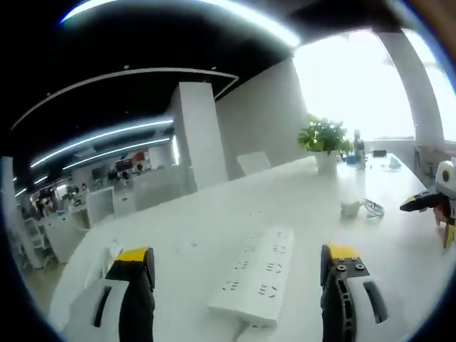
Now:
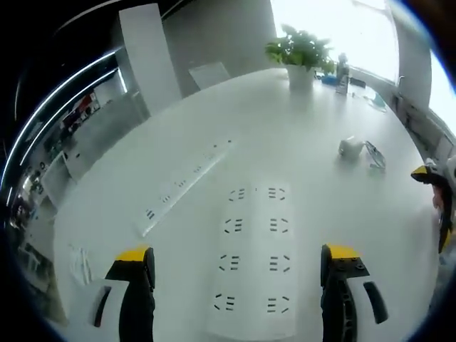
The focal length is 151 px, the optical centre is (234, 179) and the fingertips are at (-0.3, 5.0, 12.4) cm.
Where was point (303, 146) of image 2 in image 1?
[315, 213]
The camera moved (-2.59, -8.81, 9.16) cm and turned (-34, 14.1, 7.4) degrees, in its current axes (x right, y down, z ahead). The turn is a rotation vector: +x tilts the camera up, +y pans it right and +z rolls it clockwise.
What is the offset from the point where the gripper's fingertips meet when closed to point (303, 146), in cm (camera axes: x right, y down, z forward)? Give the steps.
Same point in image 1: (315, 213)
Lens distortion: too large to triangulate
Depth ≈ 28.8 cm
Right of the camera ≈ 14.5 cm
Down from the camera ≈ -6.9 cm
From the fingertips = (right, down, depth) − fingertips = (14.5, -6.9, 28.8) − (-0.3, 5.0, 12.4) = (14.8, -11.9, 16.4) cm
Between the fingers? no
